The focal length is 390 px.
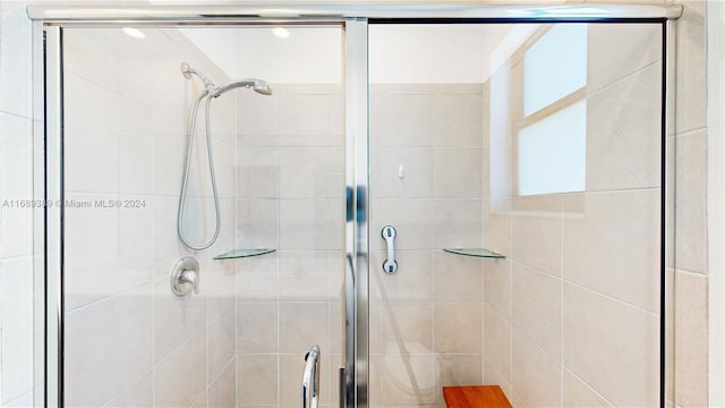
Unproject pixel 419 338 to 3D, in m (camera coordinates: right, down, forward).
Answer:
(0.15, 0.35, 1.02)

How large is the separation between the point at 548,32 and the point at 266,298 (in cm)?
97

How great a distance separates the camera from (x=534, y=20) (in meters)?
0.93

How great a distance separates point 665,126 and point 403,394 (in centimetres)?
91

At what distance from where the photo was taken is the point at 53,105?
0.93 metres

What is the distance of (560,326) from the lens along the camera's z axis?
39.6 inches

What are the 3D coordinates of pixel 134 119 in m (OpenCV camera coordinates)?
(-0.58, -0.22, 1.00)

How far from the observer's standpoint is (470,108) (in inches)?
39.2

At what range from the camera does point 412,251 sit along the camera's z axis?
100 centimetres

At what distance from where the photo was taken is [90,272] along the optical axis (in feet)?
3.16

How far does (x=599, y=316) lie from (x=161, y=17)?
4.19 ft

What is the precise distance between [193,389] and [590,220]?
1108 millimetres

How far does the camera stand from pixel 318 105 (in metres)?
0.96

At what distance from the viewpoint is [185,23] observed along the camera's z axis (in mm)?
934

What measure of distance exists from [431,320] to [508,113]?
1.86 feet

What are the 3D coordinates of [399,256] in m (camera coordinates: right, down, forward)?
(0.09, 0.13, 1.00)

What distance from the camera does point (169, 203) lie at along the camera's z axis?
103 centimetres

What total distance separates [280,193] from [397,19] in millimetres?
506
